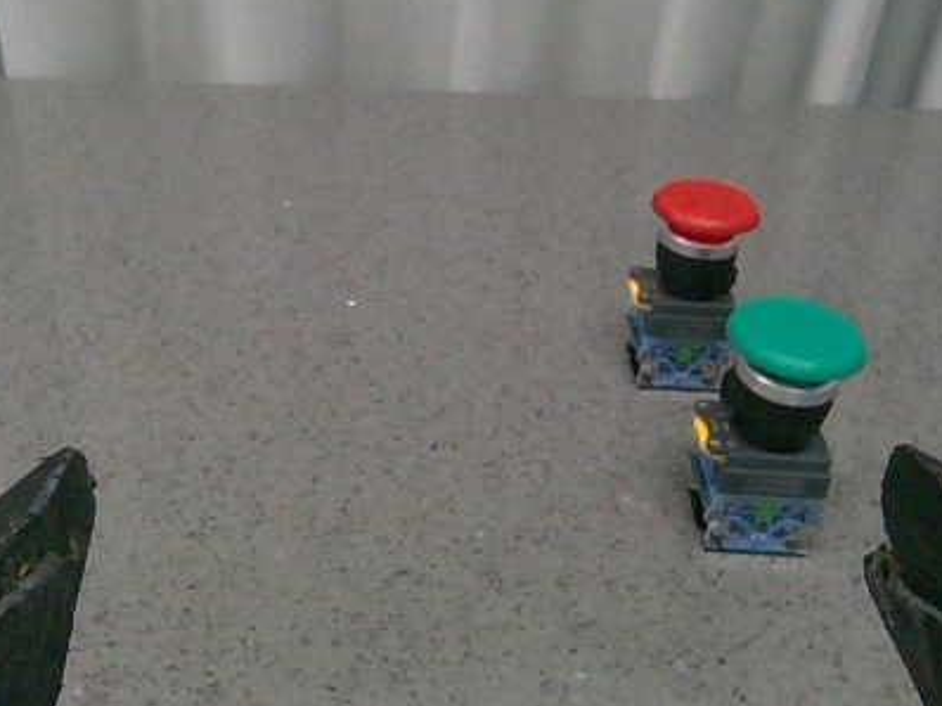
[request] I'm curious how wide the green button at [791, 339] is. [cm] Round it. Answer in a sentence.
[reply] I'd say 4 cm.
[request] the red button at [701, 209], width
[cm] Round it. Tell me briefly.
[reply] Looks like 4 cm.
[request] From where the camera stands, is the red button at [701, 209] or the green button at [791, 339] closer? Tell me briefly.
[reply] Should be the green button.
